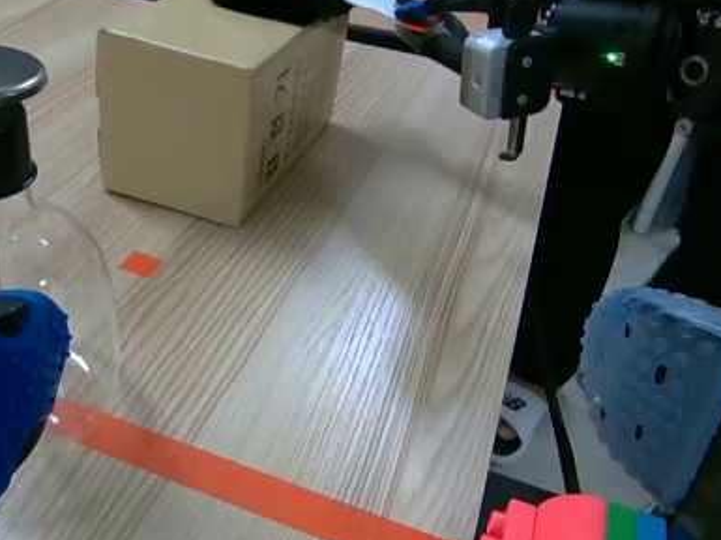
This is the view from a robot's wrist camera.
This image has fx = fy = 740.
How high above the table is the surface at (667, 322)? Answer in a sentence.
Measured up from the table, the surface at (667, 322) is at 19.3 centimeters.
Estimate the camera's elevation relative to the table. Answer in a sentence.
The lens's height over the table is 25.2 centimeters.
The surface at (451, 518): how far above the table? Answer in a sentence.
The surface at (451, 518) is 0.0 centimeters above the table.
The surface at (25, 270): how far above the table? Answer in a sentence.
The surface at (25, 270) is 8.6 centimeters above the table.
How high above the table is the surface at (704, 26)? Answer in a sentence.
Measured up from the table, the surface at (704, 26) is at 14.1 centimeters.
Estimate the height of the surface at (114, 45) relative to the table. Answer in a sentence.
Relative to the table, the height of the surface at (114, 45) is 9.7 centimeters.
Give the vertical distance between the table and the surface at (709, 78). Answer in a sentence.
The surface at (709, 78) is 11.9 centimeters above the table.
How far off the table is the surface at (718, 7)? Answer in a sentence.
Measured up from the table, the surface at (718, 7) is at 15.0 centimeters.
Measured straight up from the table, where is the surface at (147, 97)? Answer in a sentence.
Measured up from the table, the surface at (147, 97) is at 7.1 centimeters.
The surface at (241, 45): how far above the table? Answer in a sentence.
Measured up from the table, the surface at (241, 45) is at 10.2 centimeters.
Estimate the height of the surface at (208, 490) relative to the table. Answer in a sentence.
Measured up from the table, the surface at (208, 490) is at 0.0 centimeters.
